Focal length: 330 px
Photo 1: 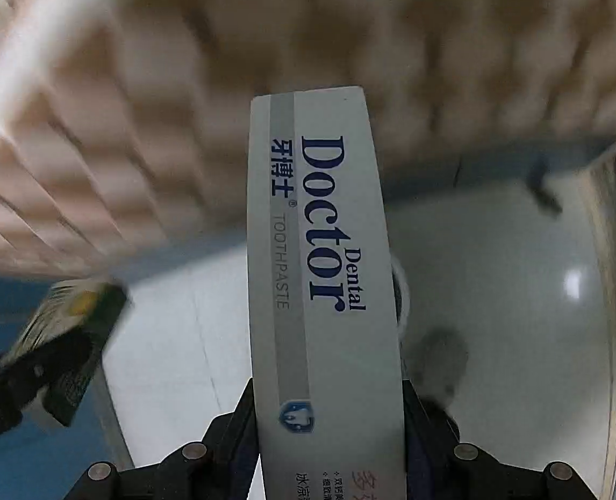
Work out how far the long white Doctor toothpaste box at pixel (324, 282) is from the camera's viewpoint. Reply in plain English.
Close to 0.102 m.
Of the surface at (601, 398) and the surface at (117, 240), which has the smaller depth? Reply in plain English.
The nearer one is the surface at (117, 240).
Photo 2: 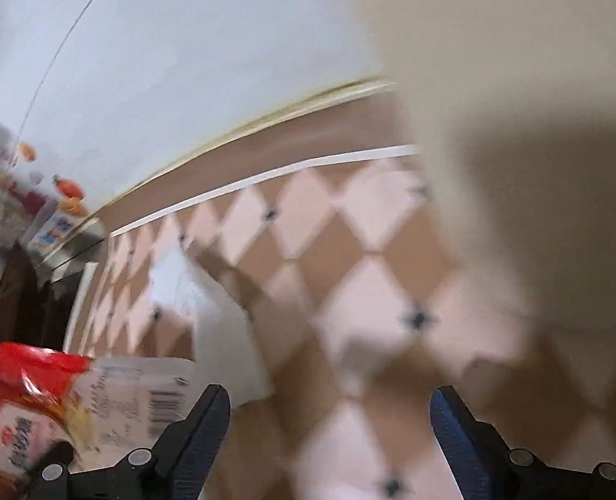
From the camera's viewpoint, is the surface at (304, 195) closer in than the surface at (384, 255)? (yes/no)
no
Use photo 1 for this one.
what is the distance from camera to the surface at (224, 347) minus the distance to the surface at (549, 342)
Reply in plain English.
The gap is 0.270 m.
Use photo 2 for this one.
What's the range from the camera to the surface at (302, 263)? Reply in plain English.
It's about 0.222 m away.
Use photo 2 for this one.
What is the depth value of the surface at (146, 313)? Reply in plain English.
Somewhere near 0.309 m.
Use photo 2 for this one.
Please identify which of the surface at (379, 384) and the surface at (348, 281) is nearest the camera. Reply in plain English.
the surface at (379, 384)
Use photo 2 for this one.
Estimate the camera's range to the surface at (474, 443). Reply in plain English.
Roughly 0.068 m.
